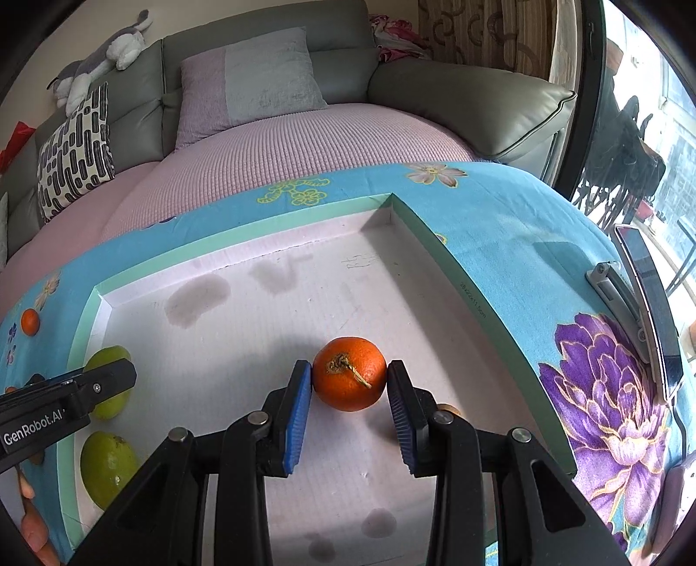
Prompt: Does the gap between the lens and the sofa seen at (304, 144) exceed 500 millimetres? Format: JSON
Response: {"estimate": false}

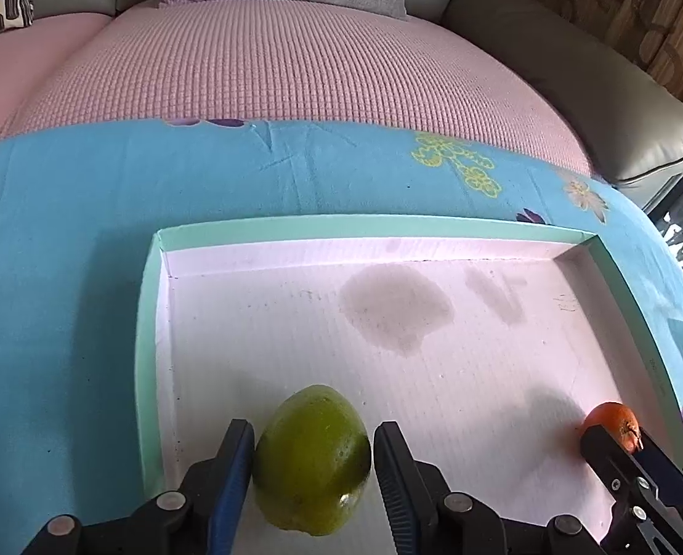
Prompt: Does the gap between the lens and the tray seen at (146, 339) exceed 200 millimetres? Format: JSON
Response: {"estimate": false}

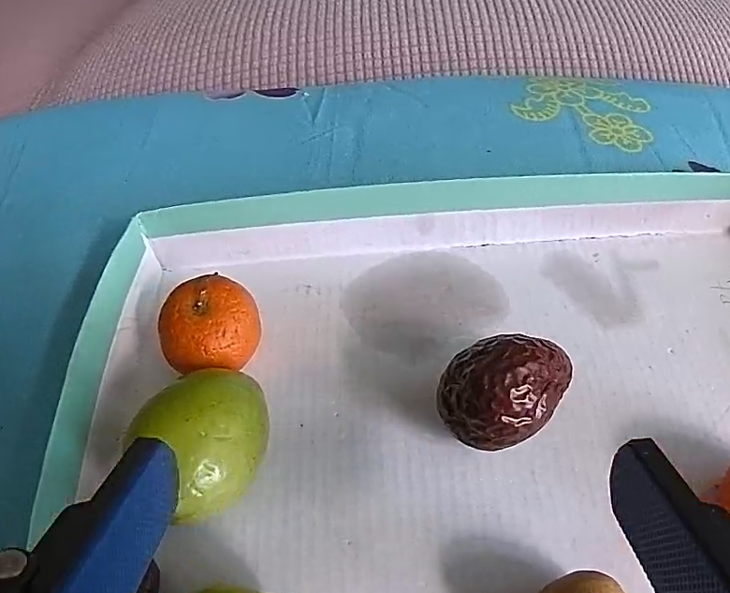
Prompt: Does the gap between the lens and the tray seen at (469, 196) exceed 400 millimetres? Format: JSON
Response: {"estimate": false}

